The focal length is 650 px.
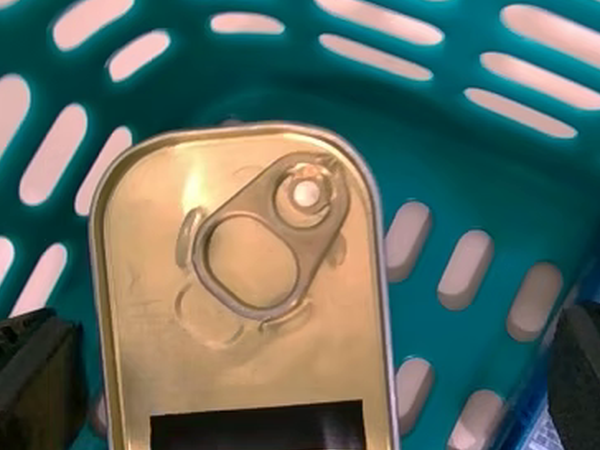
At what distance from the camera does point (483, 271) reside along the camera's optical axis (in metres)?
0.17

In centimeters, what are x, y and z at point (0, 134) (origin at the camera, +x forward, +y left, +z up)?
(12.2, 5.3, 1.6)

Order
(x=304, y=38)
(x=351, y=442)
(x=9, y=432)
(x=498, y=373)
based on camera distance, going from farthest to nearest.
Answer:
1. (x=498, y=373)
2. (x=304, y=38)
3. (x=351, y=442)
4. (x=9, y=432)

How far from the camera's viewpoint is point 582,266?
160mm

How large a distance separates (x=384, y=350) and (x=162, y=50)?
0.08m

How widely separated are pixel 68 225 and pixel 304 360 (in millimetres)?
64

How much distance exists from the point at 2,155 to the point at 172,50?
0.143 ft

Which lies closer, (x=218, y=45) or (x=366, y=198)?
(x=366, y=198)

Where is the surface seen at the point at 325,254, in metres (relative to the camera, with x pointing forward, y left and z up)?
(0.124, -0.005, -0.006)

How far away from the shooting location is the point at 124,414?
0.420 ft

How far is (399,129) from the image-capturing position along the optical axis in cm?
16.7

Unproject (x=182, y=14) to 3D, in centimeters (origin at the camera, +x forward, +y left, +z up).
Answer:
(13.7, 2.4, 4.3)

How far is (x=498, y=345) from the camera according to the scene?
0.542ft

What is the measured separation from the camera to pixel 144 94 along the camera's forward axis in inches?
6.03

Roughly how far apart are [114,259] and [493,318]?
9.6 cm

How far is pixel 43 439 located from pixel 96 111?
7.1cm

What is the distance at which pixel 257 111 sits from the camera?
0.561ft

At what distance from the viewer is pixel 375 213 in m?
0.12

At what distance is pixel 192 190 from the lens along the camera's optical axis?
127 mm

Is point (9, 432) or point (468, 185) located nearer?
point (9, 432)

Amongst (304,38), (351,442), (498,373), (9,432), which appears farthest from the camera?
(498,373)

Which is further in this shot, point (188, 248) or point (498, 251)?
point (498, 251)

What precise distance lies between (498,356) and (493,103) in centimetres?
6.8
